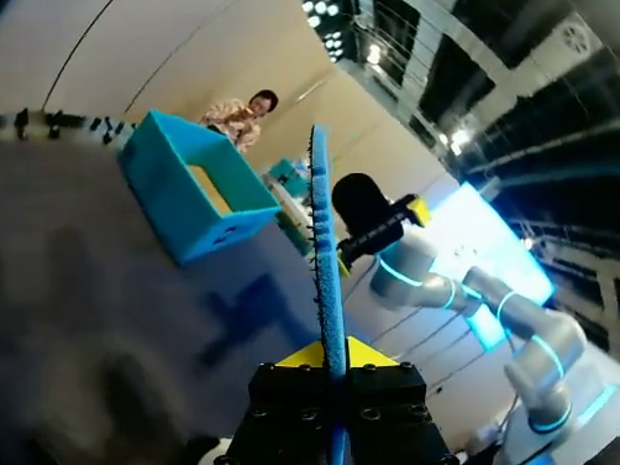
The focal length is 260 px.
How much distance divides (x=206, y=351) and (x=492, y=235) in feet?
5.809

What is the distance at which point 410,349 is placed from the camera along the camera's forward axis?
2101 millimetres

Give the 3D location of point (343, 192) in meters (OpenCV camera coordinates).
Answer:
(0.047, -0.056, 0.359)

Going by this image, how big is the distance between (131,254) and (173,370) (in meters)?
0.201

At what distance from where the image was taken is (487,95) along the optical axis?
3.256 meters

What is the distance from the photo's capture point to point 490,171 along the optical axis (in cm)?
459.1

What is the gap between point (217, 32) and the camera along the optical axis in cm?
146.7

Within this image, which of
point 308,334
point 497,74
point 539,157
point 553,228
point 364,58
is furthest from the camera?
point 364,58

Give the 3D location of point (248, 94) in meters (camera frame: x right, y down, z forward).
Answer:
(-0.646, -1.380, 2.330)

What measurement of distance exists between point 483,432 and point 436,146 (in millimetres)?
5803

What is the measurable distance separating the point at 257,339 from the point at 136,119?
86.38 inches

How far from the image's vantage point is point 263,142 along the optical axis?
8.899 feet

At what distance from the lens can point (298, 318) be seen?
0.712 m

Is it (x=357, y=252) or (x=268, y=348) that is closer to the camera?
(x=357, y=252)

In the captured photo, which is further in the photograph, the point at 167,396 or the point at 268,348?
the point at 268,348

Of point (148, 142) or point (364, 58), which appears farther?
point (364, 58)

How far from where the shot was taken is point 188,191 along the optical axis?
1.390ft

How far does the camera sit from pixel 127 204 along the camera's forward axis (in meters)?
0.420

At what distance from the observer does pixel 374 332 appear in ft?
7.200

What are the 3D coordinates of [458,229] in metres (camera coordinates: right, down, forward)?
(1.029, -0.026, 1.607)

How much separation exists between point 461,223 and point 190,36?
238.7cm

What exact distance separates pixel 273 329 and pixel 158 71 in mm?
1993

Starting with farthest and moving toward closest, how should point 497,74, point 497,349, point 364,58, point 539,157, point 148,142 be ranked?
point 364,58 > point 539,157 > point 497,74 > point 497,349 > point 148,142
